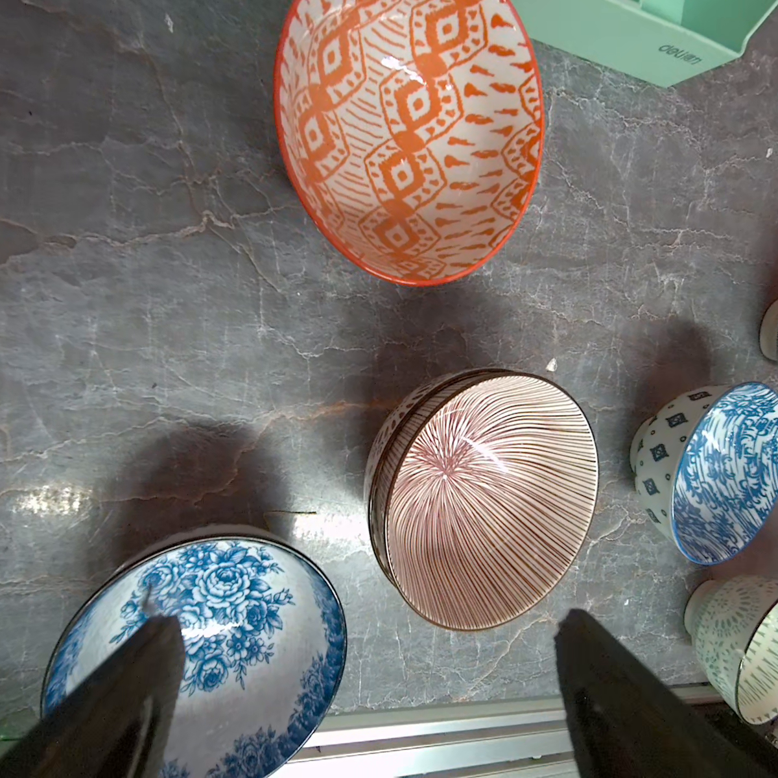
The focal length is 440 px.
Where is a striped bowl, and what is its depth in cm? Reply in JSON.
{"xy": [482, 463], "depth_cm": 24.3}
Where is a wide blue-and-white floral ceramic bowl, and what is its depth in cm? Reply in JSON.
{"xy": [249, 595], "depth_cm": 22.6}
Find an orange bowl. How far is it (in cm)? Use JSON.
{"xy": [408, 82], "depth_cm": 20.6}
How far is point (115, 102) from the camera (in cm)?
18.0
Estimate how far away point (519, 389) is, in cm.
20.3
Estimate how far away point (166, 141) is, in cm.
18.8
